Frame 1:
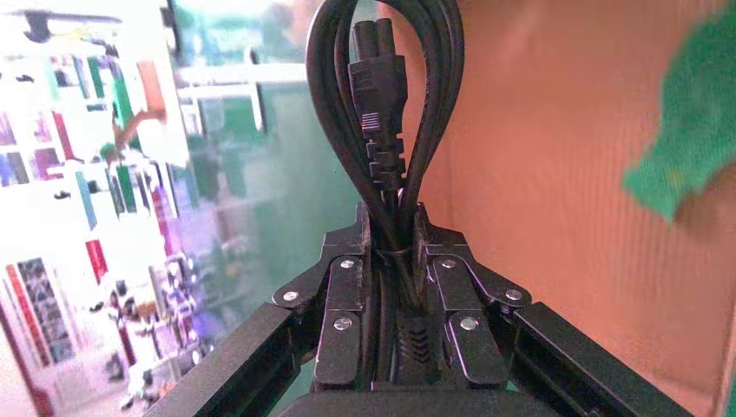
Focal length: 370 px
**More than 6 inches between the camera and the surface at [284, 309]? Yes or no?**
No.

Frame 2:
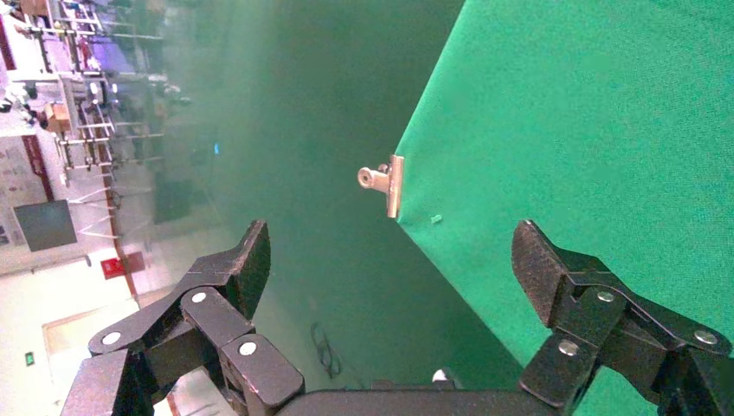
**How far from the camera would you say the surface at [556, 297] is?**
4.8 inches.

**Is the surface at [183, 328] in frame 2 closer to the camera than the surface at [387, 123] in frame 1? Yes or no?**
Yes.

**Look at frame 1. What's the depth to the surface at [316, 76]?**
5.0 inches.

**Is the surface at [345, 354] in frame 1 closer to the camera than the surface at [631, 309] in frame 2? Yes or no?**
Yes.

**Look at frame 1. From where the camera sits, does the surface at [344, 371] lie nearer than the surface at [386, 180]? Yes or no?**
Yes.

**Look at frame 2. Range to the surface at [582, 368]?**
3.1 inches.

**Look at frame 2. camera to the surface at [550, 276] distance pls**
4.9 inches.

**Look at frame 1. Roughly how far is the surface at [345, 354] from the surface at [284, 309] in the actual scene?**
1.0 inches.

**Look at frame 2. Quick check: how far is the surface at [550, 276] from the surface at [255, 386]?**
3.9 inches.

